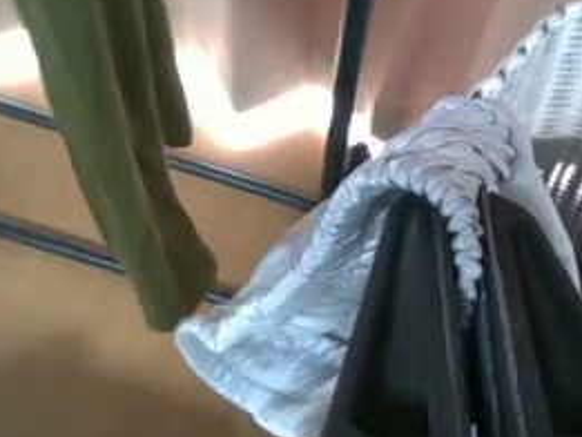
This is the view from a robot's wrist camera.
In this picture, how far from the camera is point 39,204, in centimetres? Round it. Just the number.
Answer:
89
I'm trying to tell which is farther from the camera, point 295,175 or point 435,12.
Answer:
point 295,175
Depth reading at point 402,25, in centimetres? Round it. Just the number.
Answer:
81
Quick check: how far is point 402,25 from point 39,204, in centimetres? Round it. Just the number.
Answer:
46
I'd like to know the distance between point 295,175 and point 101,270. [centimetres] Round it. Just the number.
Answer:
25
depth from camera for point 101,270
[centimetres] Round it. Just the number.
Answer:
87
